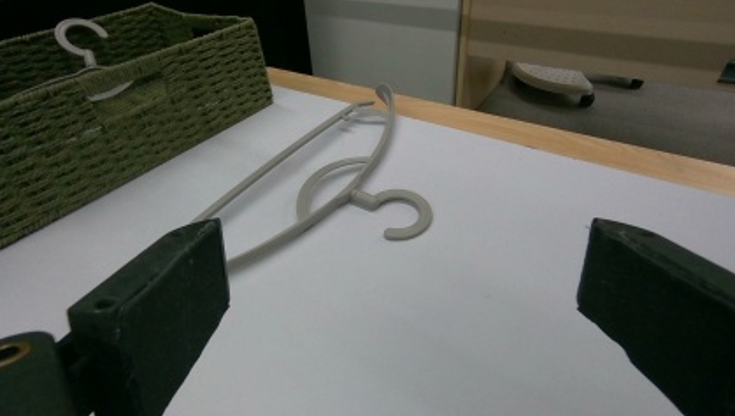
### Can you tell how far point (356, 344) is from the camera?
About 266 millimeters.

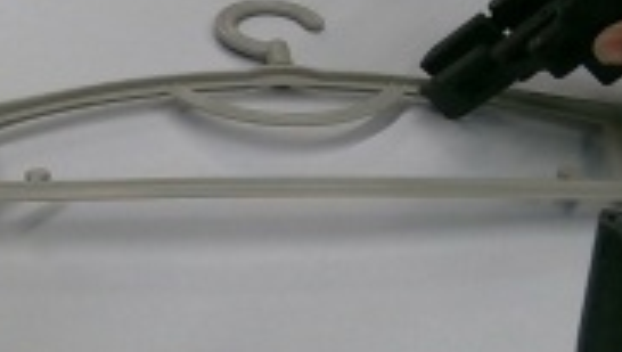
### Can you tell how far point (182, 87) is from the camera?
About 374 millimeters.

